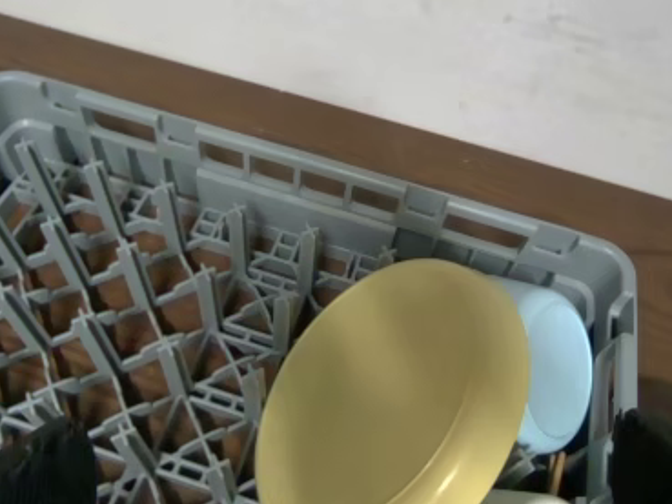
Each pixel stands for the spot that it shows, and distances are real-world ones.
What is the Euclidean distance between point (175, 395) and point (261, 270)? My estimate is 11.6 cm.
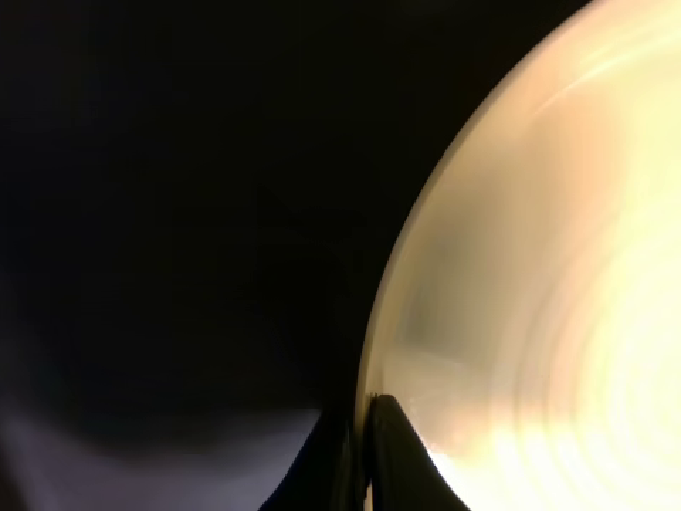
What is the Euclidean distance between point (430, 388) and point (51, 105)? My estimate is 9.7 cm.
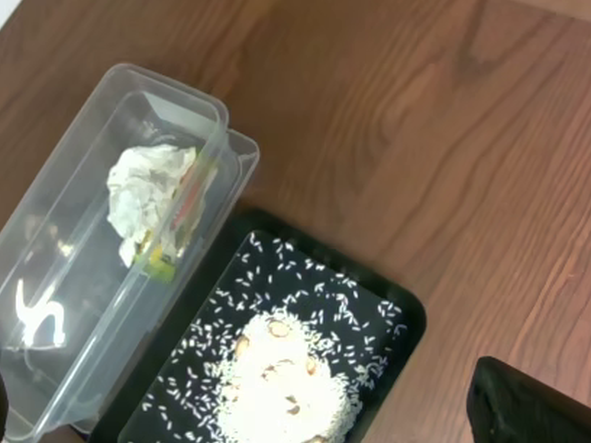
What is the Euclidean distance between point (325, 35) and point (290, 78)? My estimate is 6.1 cm.
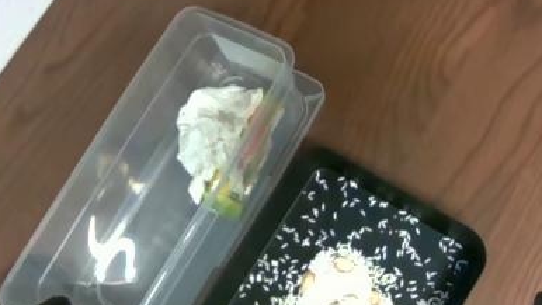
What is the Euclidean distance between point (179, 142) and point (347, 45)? My estimate is 21.0 cm.
